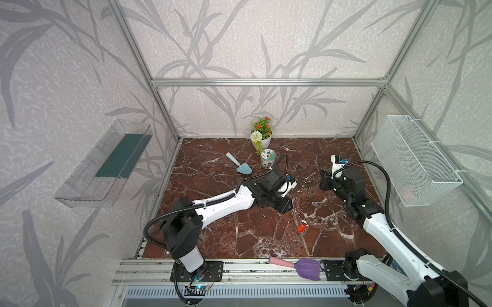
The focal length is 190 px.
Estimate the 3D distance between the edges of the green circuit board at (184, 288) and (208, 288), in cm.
9.0
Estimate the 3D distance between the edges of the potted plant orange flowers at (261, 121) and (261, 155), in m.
0.200
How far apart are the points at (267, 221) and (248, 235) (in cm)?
10.9
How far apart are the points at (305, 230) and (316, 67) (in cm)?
79.3
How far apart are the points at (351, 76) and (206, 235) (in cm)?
105.9
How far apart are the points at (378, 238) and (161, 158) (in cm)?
109.9
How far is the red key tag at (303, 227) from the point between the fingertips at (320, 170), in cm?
27.6
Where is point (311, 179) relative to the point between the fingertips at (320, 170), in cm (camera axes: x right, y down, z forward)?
-3.2, 4.0, 1.7
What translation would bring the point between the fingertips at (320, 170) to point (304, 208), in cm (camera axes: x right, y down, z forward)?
-4.1, 19.5, 10.9
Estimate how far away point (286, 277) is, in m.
0.739
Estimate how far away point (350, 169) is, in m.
0.635
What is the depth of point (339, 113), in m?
1.160
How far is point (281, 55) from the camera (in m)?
0.898
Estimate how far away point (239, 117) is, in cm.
117.7
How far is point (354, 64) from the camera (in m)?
0.930
